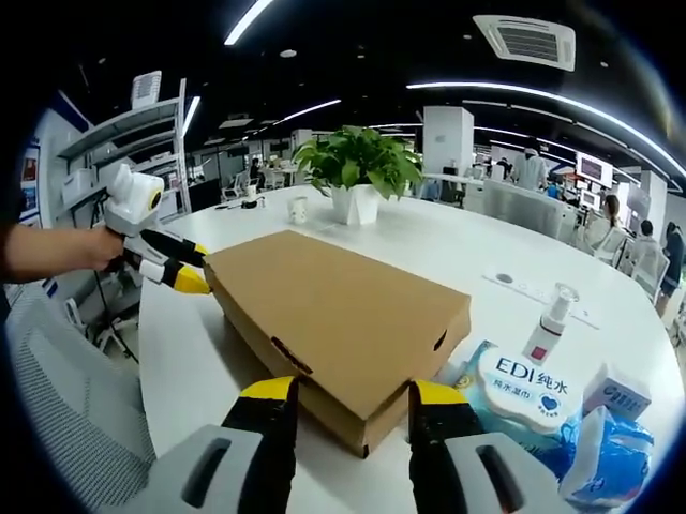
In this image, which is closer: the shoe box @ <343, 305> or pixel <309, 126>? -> The shoe box @ <343, 305> is nearer the lens.
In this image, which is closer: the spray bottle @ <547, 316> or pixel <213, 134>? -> The spray bottle @ <547, 316> is nearer the lens.
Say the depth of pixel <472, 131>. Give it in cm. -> It's 416.6 cm away.
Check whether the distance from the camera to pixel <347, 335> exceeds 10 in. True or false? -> false
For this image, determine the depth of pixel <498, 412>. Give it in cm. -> Looks like 11.3 cm.
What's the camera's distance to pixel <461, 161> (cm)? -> 422.0 cm from the camera.
